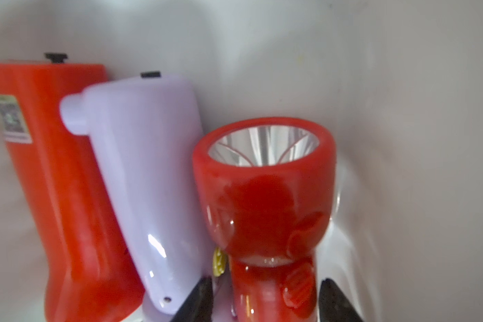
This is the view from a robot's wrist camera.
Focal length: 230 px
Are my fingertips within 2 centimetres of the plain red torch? no
